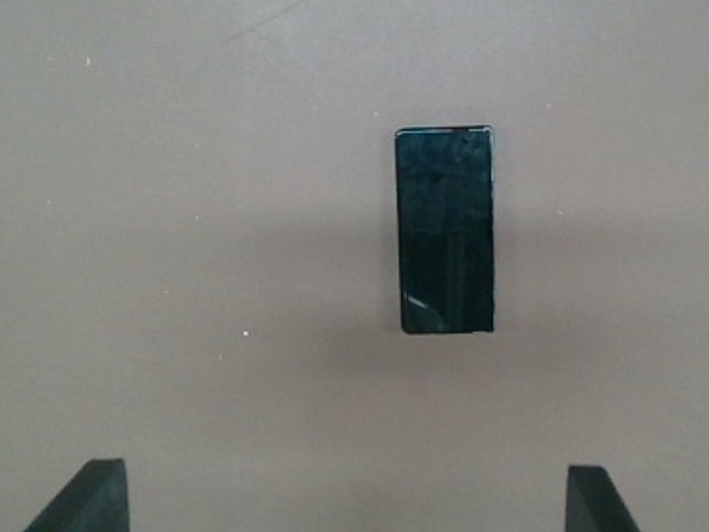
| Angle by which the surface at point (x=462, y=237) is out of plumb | 89° |
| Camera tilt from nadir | 15° |
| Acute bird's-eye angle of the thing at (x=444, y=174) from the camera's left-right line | 88° |
